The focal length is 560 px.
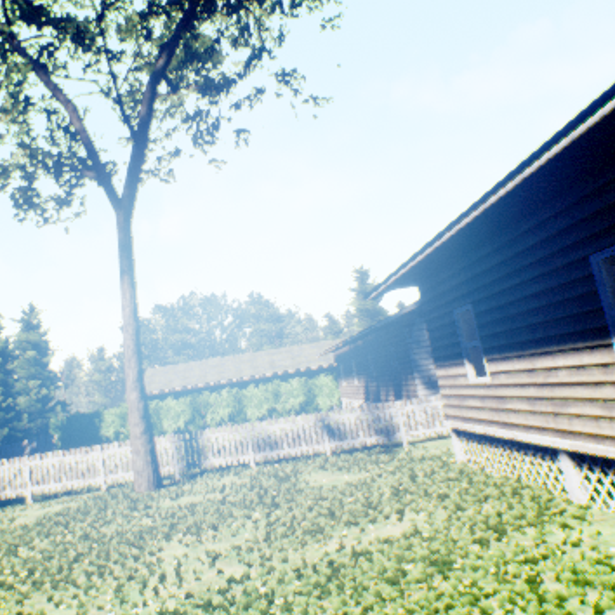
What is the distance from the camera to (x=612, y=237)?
24.1 ft

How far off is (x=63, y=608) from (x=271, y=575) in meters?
2.78

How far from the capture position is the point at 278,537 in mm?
9329

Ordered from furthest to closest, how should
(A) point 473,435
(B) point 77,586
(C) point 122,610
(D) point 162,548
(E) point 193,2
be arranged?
(E) point 193,2, (A) point 473,435, (D) point 162,548, (B) point 77,586, (C) point 122,610

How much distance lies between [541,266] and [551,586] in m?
4.55

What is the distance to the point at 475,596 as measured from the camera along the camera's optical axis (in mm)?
6059

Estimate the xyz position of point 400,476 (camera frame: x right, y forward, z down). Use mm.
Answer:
(2010, 13406, 3878)

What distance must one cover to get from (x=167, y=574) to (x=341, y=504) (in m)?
3.95

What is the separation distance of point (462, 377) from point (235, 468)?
885 cm

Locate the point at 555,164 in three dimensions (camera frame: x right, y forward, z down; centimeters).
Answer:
(254, 630, -152)

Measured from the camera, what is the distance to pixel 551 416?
9.52 meters

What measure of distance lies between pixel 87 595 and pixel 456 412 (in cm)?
915

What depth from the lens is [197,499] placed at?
13527 mm

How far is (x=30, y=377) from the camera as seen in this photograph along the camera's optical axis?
4338 cm

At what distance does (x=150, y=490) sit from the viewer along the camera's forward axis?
52.0 feet

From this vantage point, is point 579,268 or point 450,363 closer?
point 579,268

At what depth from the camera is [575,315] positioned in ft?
27.5

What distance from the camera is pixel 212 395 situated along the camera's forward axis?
43196 millimetres

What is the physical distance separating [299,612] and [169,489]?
10.1 metres

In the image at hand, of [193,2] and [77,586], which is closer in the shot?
[77,586]

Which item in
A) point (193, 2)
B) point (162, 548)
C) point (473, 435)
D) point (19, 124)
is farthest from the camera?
point (193, 2)

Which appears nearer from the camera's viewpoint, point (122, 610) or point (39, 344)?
point (122, 610)

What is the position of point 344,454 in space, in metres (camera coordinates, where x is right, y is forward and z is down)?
(1.02, 18.03, 4.60)
